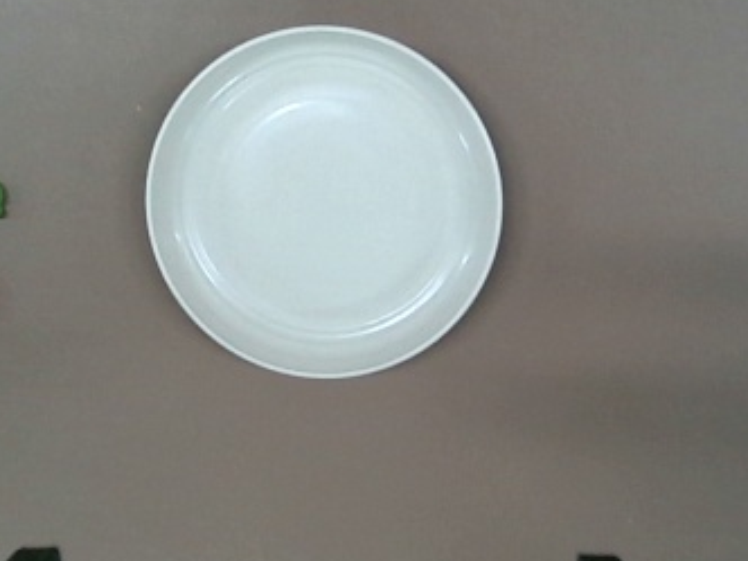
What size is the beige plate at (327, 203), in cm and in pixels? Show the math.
True size ≈ 19.9 cm
Edge pixels: (145, 202), (503, 202)
Size in the image = 503 - 145 = 358 px
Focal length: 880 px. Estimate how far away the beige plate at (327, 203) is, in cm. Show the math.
Distance from the camera = focal length × true size / size in the image = 880 × 19.9 / 358 = 48.9 cm
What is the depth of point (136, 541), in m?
0.56
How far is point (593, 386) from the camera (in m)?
0.53
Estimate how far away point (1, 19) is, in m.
0.49
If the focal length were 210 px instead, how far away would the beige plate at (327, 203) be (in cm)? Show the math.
Distance from the camera = focal length × true size / size in the image = 210 × 19.9 / 358 = 11.7 cm
